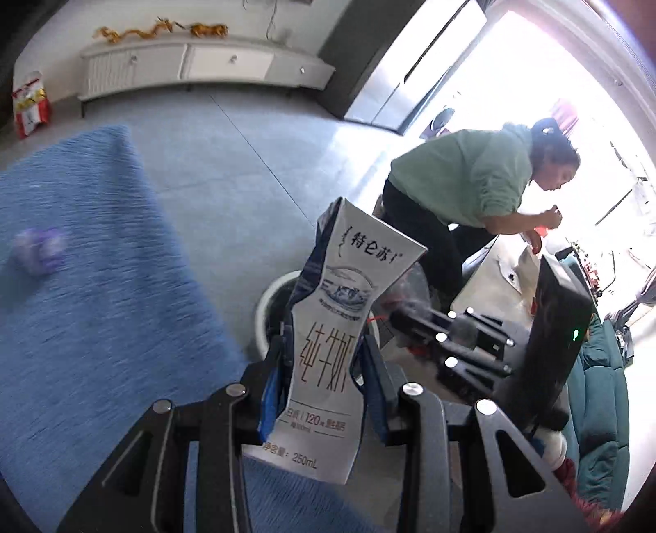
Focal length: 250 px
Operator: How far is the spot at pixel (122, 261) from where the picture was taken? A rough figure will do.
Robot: 15cm.
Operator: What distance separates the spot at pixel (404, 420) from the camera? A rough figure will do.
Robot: 7cm.
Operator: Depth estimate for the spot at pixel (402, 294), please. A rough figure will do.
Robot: 20cm.
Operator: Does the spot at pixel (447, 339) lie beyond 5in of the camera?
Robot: Yes.
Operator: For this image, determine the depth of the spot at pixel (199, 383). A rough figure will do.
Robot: 14cm.
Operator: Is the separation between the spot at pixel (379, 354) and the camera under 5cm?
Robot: No.
